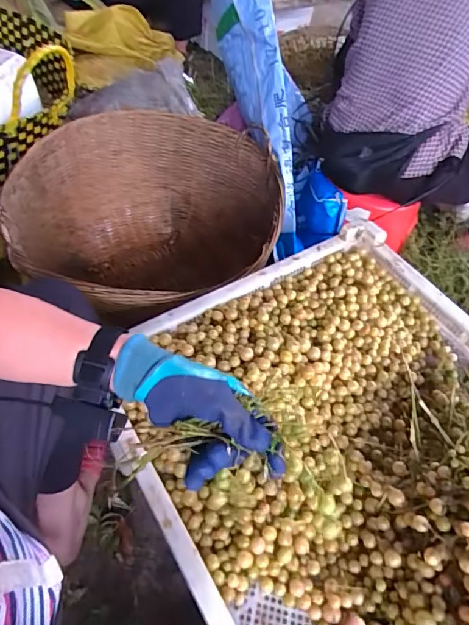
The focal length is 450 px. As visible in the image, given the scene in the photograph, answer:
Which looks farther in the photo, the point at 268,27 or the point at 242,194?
the point at 242,194

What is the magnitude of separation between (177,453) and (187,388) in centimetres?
23.2

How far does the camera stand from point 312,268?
2.641 ft

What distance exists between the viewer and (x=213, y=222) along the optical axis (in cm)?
121.8

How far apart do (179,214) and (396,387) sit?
789 mm

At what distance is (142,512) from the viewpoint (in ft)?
2.776

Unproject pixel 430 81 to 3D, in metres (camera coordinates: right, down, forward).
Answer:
(0.403, -0.477, 0.913)

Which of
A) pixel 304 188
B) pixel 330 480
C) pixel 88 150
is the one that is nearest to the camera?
pixel 330 480

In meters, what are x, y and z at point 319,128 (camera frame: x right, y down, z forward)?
(0.207, -0.451, 1.080)

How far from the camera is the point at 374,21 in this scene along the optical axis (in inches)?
36.05

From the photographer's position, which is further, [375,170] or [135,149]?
[135,149]

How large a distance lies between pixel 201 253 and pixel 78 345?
878 mm

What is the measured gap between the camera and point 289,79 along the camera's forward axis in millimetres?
1221

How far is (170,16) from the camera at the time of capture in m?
1.387

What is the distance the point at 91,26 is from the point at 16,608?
1.529m

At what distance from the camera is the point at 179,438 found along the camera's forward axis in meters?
0.424

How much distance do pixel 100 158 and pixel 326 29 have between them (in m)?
1.130

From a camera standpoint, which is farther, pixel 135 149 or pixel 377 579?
pixel 135 149

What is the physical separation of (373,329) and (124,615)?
24.77 inches

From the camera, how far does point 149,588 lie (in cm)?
77.8

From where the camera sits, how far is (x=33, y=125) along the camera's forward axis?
908mm

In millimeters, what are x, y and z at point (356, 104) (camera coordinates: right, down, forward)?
(271, -466, 989)

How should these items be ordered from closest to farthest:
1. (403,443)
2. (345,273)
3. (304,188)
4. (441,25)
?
1. (403,443)
2. (345,273)
3. (441,25)
4. (304,188)
